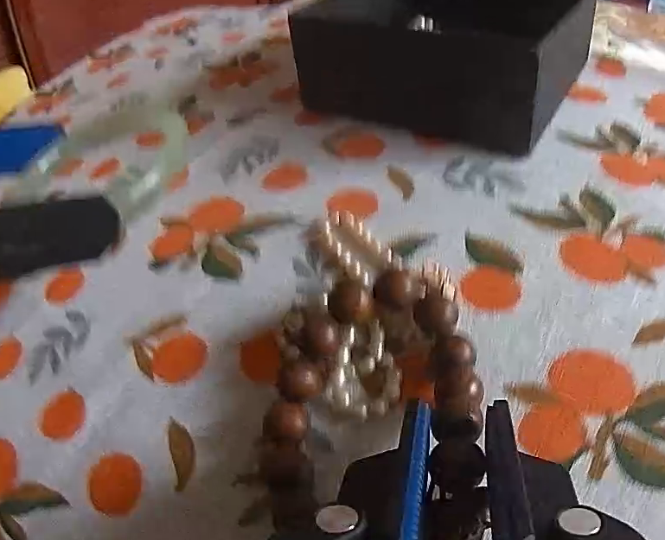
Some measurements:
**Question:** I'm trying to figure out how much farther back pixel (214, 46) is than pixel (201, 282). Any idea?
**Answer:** roughly 17.9 cm

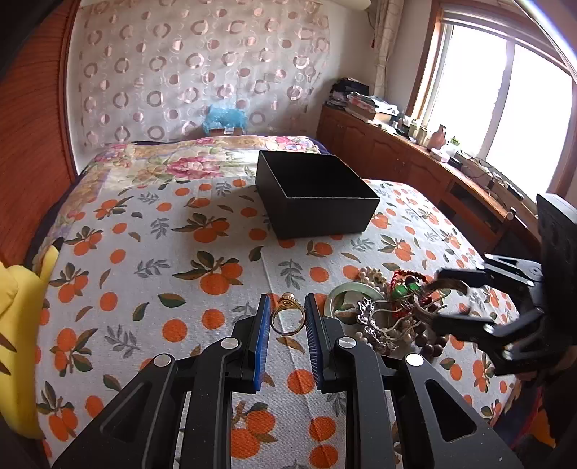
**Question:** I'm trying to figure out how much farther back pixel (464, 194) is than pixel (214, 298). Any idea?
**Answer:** roughly 83.8 cm

